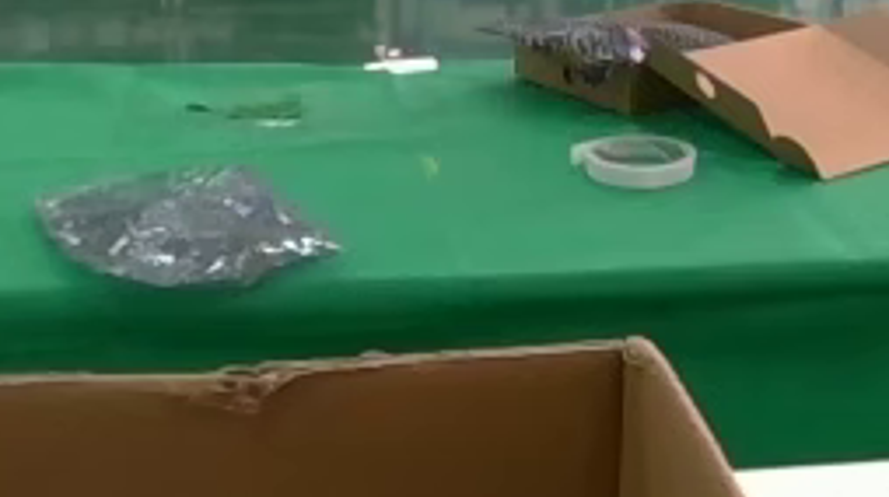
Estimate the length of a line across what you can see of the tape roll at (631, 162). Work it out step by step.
Physical size ≈ 9.4 cm
Edge pixels: (572, 162), (694, 162)
Size in the image = 694 - 572 = 122 px
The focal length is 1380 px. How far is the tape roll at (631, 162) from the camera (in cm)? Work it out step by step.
Distance from the camera = focal length × physical size / size in the image = 1380 × 9.4 / 122 = 106.3 cm
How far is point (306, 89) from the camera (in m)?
1.319
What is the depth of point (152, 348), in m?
0.868
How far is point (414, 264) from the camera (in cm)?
90.2
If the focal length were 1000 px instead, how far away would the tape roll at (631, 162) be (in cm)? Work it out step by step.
Distance from the camera = focal length × physical size / size in the image = 1000 × 9.4 / 122 = 77.0 cm
